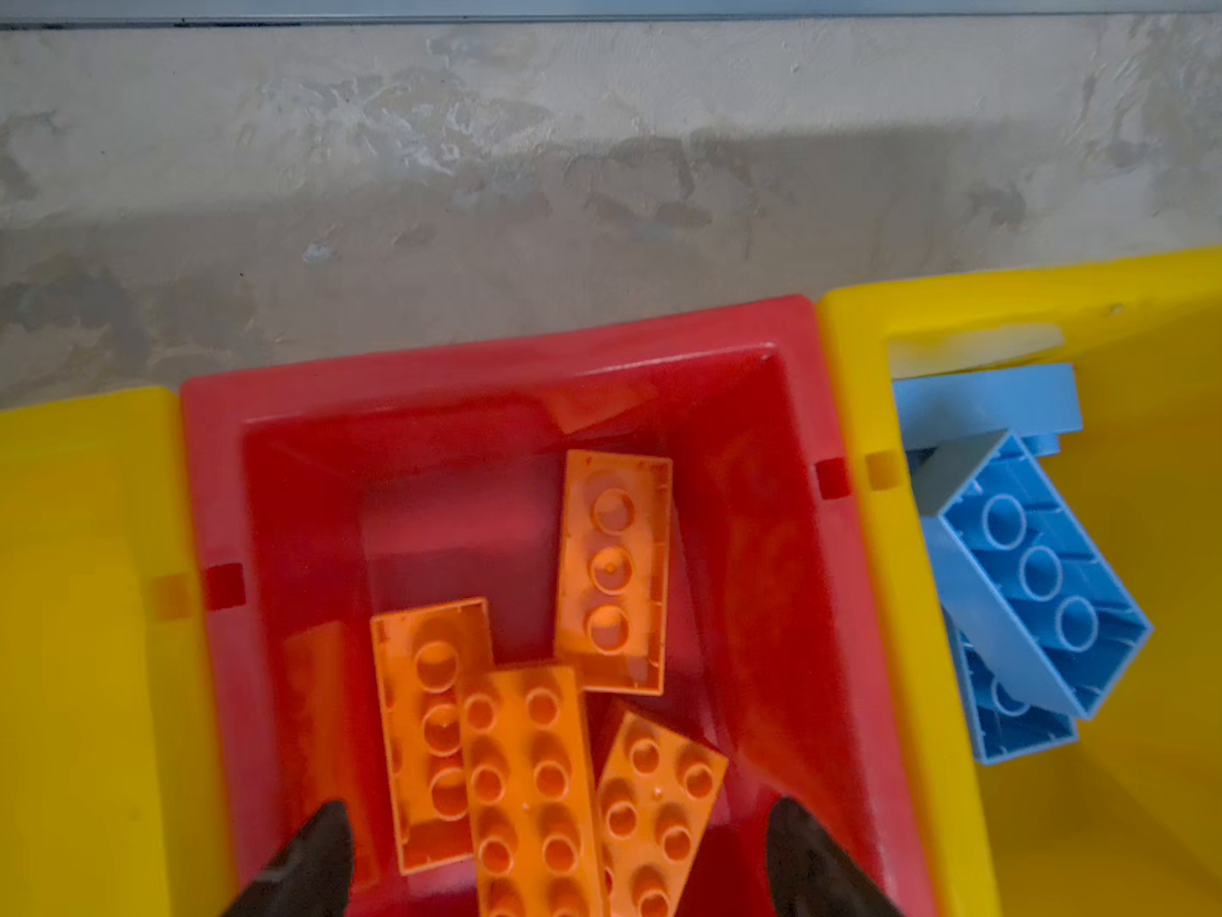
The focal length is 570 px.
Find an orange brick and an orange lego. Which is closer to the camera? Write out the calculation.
Orange brick: at (523, 707), depth ≈ 14.3 cm
Orange lego: at (615, 511), depth ≈ 17.0 cm
Compare the depths: 14.3 < 17.0
Answer: orange brick
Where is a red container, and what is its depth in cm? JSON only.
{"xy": [369, 500], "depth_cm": 17.3}
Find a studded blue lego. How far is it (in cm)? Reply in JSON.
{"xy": [1042, 607], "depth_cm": 14.8}
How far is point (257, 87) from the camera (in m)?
0.186
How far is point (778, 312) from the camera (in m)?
0.111
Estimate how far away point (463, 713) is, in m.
0.146
